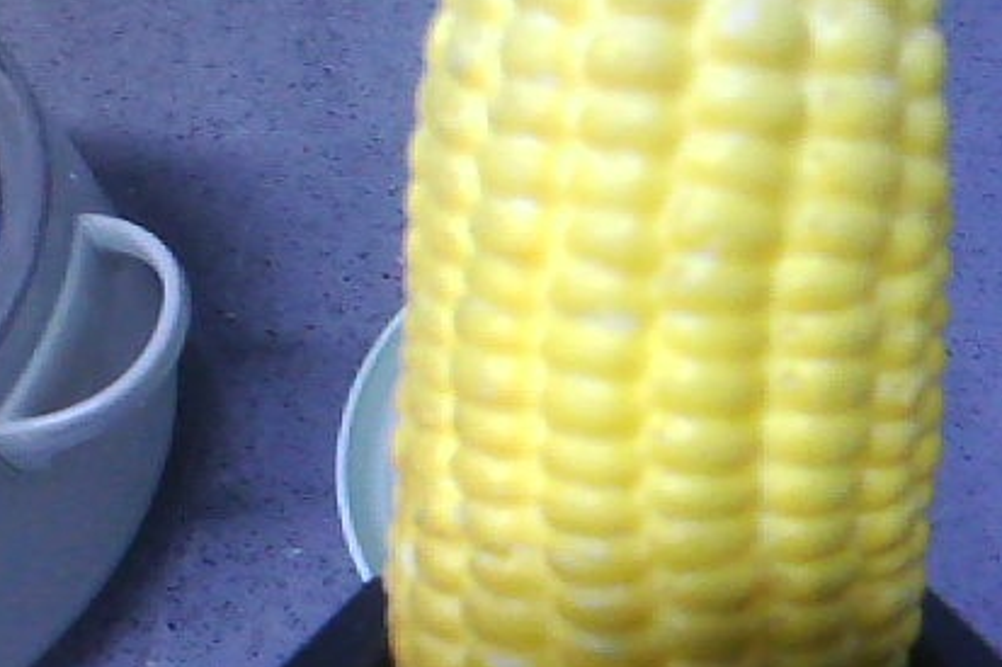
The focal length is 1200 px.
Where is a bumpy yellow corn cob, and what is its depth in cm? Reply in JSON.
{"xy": [665, 454], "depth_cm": 8.5}
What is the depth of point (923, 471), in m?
0.10
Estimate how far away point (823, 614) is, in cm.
9.1
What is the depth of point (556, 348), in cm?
8.5
